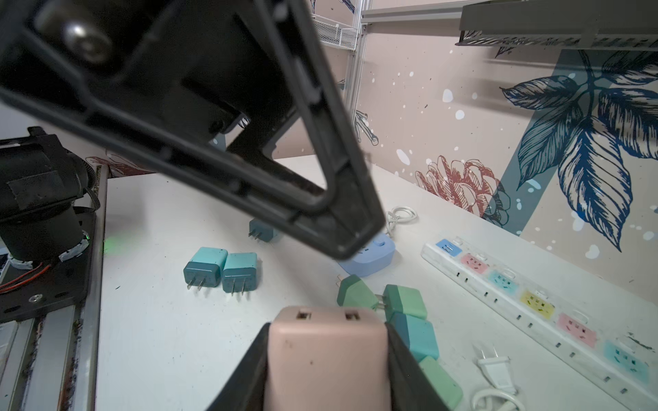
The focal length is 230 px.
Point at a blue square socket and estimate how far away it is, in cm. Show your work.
Location: (238, 280)
Edge pixels: (223, 272), (256, 273)
Size in pixels = √((256 - 223)² + (273 - 272)²) = 33 px
Actual size ≈ 4.1 cm
Distance = focal length · actual size / size in pixels = 230 · 4.1 / 33 = 28.6 cm
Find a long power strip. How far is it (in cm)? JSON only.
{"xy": [595, 350], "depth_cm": 26.5}
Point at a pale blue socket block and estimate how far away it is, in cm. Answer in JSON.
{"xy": [414, 330], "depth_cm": 26.1}
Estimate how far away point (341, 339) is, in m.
0.073
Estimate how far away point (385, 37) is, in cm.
74.4
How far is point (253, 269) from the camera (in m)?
0.304
